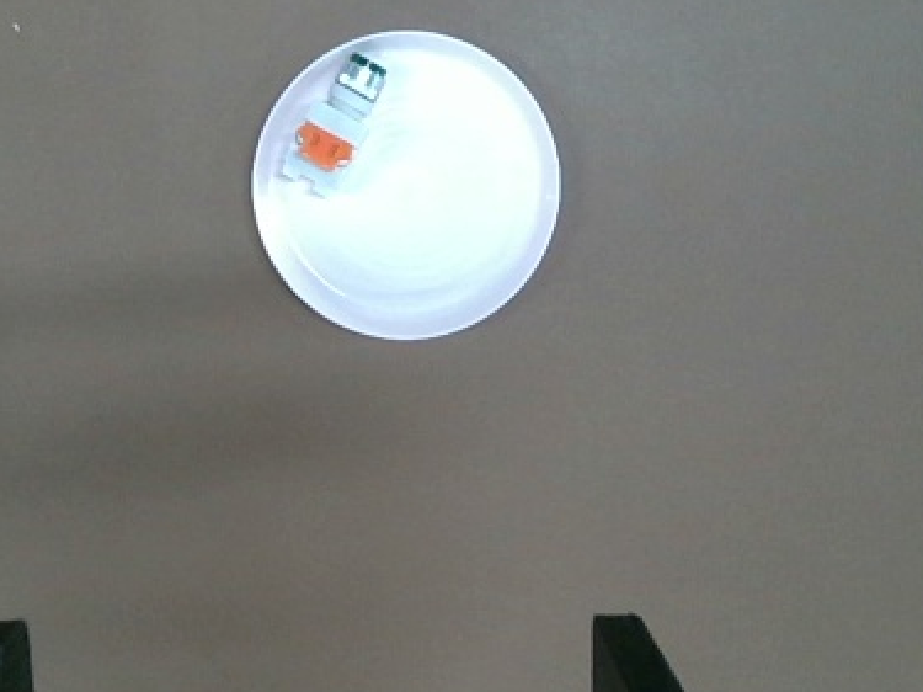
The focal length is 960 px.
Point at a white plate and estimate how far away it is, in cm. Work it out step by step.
Pixel: (431, 235)
Edges: (252, 185), (557, 185)
Size in pixels = 557 - 252 = 305 px
True size ≈ 18.4 cm
Depth = focal length · true size / size in pixels = 960 · 18.4 / 305 = 57.9 cm
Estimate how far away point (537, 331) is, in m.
0.598
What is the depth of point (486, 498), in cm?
61.3
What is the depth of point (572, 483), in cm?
61.0
